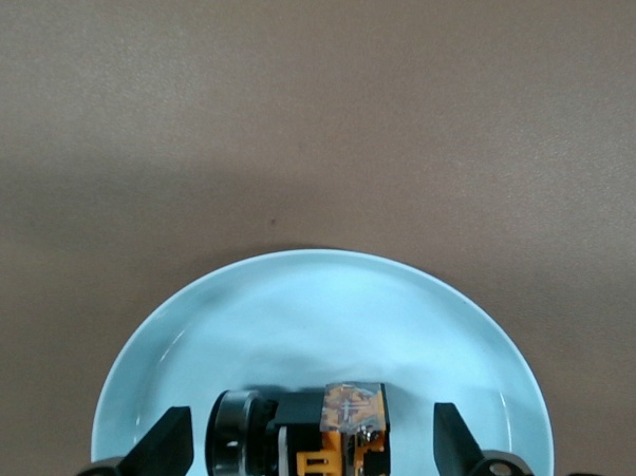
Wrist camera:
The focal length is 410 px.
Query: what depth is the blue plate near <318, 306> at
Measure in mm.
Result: roughly 174 millimetres
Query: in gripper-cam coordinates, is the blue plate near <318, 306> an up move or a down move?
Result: up
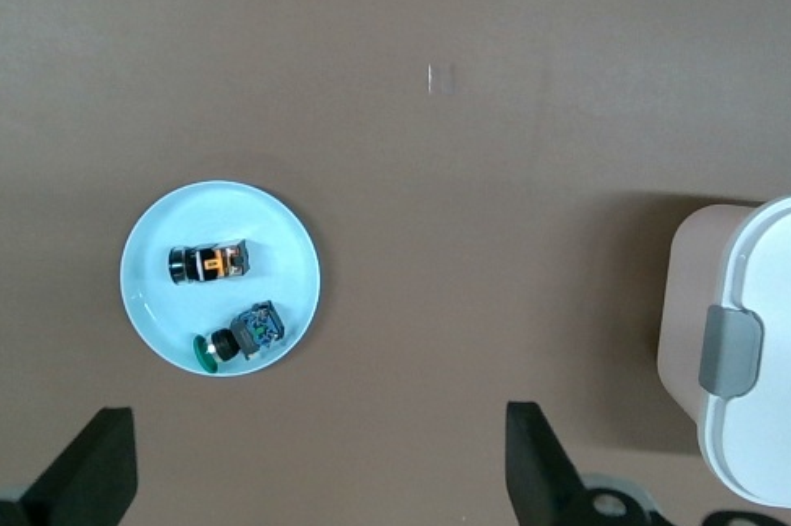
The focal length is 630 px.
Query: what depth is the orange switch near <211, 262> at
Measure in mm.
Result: roughly 568 millimetres
